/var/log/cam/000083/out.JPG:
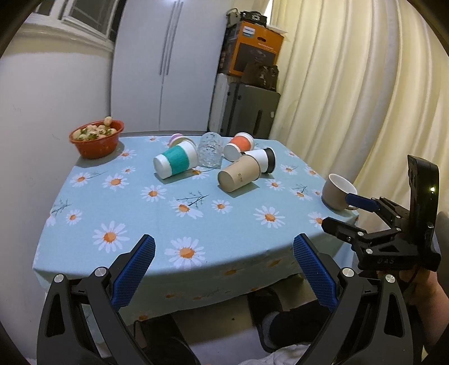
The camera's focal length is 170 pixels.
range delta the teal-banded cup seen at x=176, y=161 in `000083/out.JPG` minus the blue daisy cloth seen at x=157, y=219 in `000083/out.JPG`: 3 inches
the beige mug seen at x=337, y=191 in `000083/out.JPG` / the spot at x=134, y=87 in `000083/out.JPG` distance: 66 inches
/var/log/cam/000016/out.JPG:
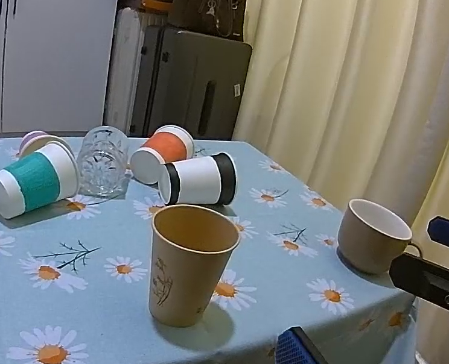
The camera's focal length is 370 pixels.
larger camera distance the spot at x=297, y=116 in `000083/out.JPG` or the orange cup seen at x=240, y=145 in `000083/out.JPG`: the spot at x=297, y=116 in `000083/out.JPG`
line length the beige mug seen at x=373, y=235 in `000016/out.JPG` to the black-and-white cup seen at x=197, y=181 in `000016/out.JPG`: 9 inches
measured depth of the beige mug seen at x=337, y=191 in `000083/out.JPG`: 15 inches
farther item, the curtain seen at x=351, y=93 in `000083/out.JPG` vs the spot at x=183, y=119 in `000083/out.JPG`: the spot at x=183, y=119 in `000083/out.JPG`
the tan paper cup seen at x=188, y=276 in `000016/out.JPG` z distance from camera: 11 inches
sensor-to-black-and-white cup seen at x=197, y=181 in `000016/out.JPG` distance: 19 inches
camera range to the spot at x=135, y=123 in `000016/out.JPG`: 62 inches
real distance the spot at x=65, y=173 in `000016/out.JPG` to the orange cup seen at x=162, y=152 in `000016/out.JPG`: 6 inches
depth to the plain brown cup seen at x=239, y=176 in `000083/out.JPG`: 15 inches
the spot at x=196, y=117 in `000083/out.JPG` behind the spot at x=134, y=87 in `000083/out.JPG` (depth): 17 inches
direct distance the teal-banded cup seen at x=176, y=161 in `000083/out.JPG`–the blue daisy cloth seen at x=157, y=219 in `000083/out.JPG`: 5 inches
